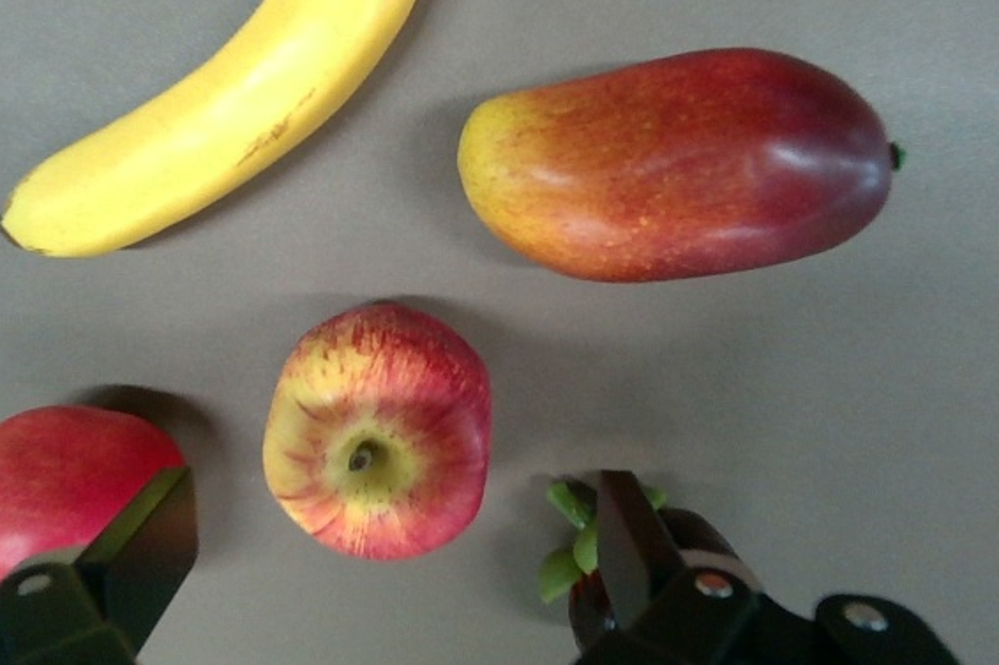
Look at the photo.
Q: Wiping the photo from its right edge toward its left edge, which gets reached sooner, the apple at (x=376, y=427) or the banana?
A: the apple
Q: If I exchange the positions of the smooth pinkish-red round fruit at (x=39, y=484) and the apple, which way does the smooth pinkish-red round fruit at (x=39, y=484) travel in this photo, right or left?
A: right
Q: Where should a text box go to avoid covering the smooth pinkish-red round fruit at (x=39, y=484), left or right?
A: right
Q: Pushing the banana leftward: does that bring it nearer the image centre?
A: no
